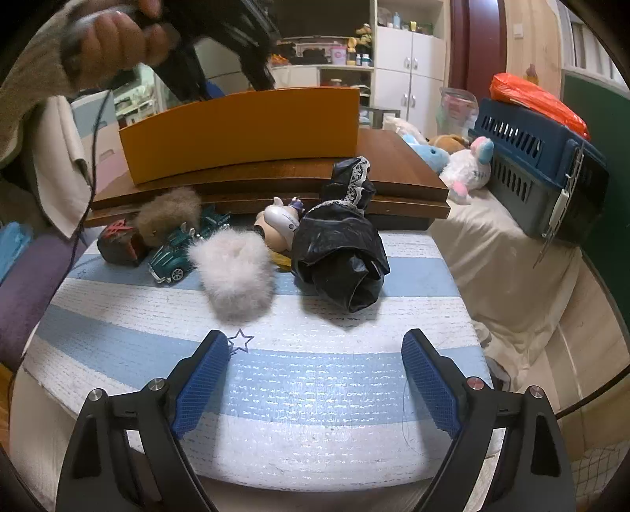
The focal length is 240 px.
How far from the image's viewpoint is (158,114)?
0.149 meters

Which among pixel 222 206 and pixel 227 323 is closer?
pixel 227 323

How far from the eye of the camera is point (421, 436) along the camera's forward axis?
3.19 inches

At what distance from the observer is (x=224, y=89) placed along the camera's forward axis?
1468 millimetres

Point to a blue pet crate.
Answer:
(543, 166)

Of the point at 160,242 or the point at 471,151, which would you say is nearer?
the point at 160,242

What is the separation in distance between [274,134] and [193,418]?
20.9 cm

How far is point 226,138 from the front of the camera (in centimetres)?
18.2

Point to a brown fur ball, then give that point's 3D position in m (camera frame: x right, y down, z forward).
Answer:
(169, 212), at (-0.106, -0.041, 0.151)

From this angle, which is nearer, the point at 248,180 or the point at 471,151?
the point at 248,180

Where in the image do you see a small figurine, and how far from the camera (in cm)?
[279,224], 15.1 cm

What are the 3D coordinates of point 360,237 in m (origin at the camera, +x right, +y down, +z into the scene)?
(0.022, -0.015, 0.118)

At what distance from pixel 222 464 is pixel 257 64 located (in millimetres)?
258

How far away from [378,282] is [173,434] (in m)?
0.109

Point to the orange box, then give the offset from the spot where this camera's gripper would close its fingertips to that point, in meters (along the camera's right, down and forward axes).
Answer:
(244, 130), offset (-0.062, -0.156, 0.051)

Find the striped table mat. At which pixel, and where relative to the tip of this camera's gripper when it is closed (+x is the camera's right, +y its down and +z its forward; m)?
[315,394], offset (-0.001, 0.020, -0.029)

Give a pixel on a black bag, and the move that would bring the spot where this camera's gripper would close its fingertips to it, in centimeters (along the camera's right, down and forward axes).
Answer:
(342, 252), offset (1.2, -4.4, -1.4)

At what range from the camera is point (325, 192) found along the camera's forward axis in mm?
142

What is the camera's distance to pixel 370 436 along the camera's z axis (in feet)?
0.275

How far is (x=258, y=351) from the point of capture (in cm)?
11.6

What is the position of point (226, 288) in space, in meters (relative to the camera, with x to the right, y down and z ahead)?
(-0.044, 0.010, 0.115)

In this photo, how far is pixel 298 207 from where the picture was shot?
171 mm

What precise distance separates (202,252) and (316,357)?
85 millimetres
